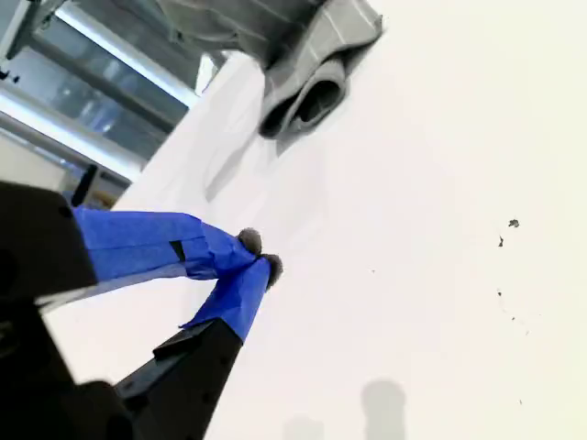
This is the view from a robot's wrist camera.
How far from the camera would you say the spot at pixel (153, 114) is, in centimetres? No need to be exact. around 245 centimetres
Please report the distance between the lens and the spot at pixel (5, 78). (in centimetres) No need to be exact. around 200 centimetres
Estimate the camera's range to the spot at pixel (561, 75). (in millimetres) around 169 millimetres
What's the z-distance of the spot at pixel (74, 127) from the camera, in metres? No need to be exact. around 2.12 metres
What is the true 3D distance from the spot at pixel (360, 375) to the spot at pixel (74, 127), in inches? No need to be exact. around 92 inches
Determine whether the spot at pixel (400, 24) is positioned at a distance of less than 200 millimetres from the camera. no
